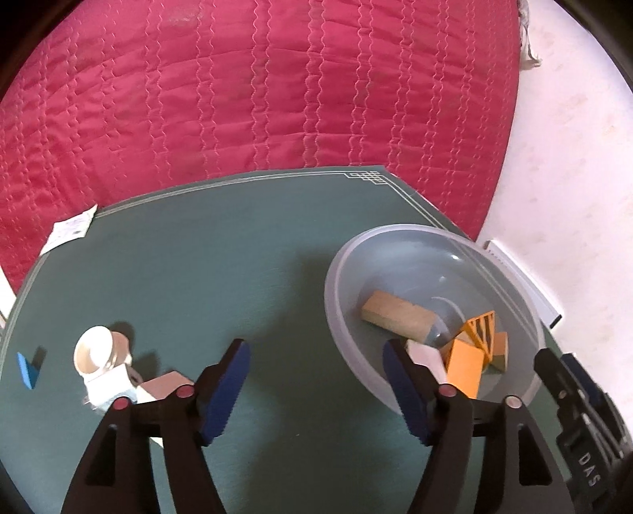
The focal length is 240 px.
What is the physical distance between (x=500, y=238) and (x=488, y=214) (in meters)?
0.101

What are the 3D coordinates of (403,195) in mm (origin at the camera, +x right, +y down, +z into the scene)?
(153, -145, 397)

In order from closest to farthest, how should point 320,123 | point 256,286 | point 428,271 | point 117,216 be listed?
point 256,286, point 428,271, point 117,216, point 320,123

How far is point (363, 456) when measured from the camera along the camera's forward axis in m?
0.125

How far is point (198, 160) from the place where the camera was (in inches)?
15.04

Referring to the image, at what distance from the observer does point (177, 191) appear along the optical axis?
37.2 cm

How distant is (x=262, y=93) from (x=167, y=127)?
18.4 cm

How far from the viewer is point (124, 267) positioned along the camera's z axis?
0.230 m

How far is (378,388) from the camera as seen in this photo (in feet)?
0.428

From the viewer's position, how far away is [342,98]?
0.378 meters

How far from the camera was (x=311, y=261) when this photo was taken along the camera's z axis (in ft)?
0.841

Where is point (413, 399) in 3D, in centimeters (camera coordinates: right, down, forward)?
(3.4, 4.4, 7.4)

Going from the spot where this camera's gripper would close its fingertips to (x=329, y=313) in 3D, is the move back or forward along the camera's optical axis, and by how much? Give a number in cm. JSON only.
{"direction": "forward", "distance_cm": 3.8}

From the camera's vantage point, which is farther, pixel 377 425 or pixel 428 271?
pixel 428 271

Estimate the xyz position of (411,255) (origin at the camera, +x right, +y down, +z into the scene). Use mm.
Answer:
(104, -24, 255)

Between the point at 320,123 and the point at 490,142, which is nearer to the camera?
the point at 320,123

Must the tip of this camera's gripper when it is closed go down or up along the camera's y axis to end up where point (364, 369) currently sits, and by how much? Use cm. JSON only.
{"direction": "down", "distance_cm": 2.2}

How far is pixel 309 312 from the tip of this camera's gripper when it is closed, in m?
0.079

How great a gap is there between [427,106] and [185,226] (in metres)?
0.555

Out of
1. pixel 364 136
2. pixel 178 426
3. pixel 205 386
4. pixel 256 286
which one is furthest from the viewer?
pixel 364 136

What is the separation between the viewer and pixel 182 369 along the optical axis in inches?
6.23

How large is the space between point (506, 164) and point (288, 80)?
0.733 meters

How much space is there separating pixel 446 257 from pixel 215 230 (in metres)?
0.285

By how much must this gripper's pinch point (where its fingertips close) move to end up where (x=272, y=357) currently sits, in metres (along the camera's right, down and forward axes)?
(-0.034, 0.026, 0.045)

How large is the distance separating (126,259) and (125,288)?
0.056 metres

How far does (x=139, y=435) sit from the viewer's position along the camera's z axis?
53 millimetres

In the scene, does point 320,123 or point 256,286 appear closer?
point 256,286
